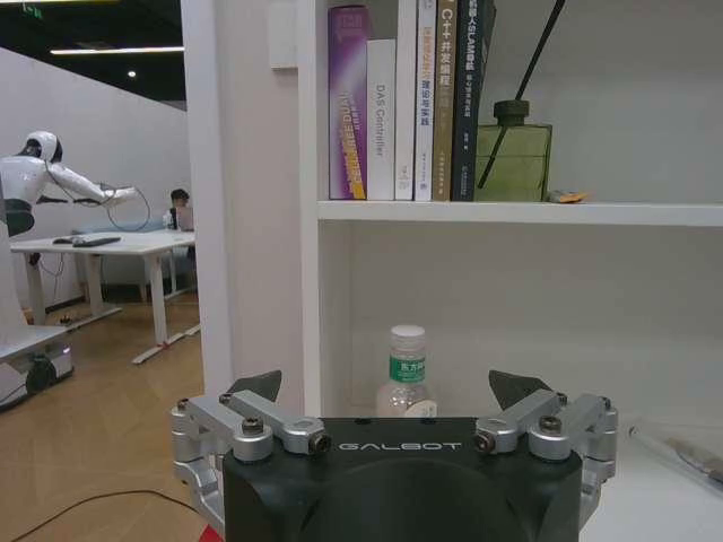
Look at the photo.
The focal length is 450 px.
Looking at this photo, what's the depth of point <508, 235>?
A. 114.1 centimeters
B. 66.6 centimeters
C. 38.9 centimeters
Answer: B.
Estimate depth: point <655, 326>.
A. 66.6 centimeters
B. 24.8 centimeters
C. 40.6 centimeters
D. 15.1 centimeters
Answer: A.
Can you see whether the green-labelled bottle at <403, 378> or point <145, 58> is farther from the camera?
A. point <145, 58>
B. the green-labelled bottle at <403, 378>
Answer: A.
